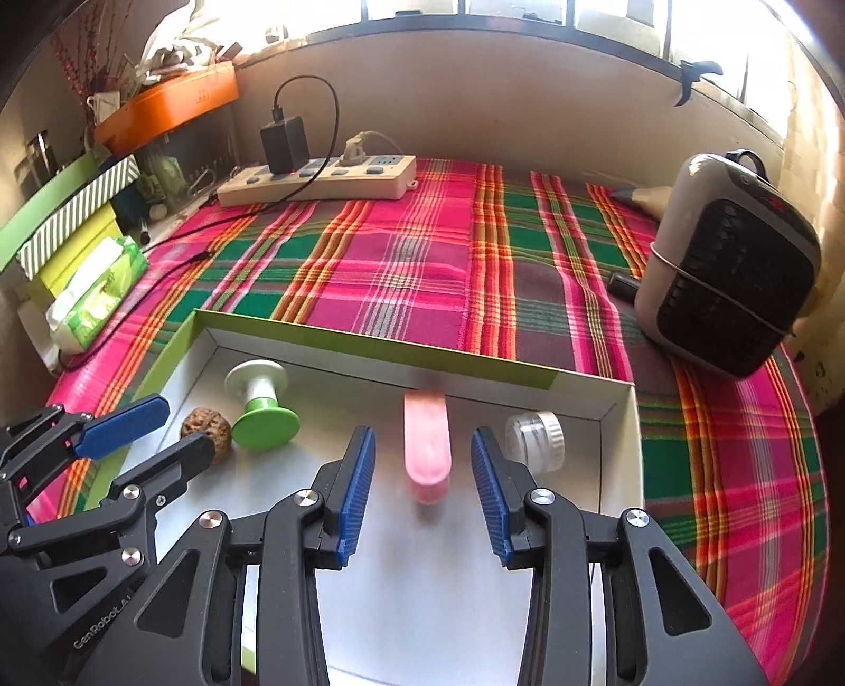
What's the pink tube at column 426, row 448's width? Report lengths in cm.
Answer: 1.8 cm
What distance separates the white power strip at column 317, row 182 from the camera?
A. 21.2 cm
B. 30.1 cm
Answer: B
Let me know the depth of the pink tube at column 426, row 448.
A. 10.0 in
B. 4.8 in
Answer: B
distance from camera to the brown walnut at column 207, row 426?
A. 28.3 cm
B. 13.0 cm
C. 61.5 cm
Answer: B
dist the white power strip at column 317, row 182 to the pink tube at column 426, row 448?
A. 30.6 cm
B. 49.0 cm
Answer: A
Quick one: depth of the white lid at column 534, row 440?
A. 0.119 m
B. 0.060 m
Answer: A
